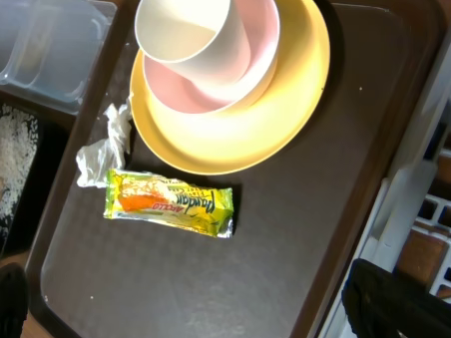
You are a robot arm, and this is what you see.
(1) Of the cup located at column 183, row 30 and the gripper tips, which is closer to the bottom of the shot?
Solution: The gripper tips are nearer the bottom of the shot than the cup located at column 183, row 30.
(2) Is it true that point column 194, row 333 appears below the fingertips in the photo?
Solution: Yes.
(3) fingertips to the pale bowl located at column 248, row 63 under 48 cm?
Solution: yes
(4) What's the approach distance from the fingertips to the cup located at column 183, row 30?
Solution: Still 181 mm.
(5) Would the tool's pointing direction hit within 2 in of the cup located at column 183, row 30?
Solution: no
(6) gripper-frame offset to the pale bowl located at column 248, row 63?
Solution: It's 52 mm to the right, 44 mm up and 194 mm forward.
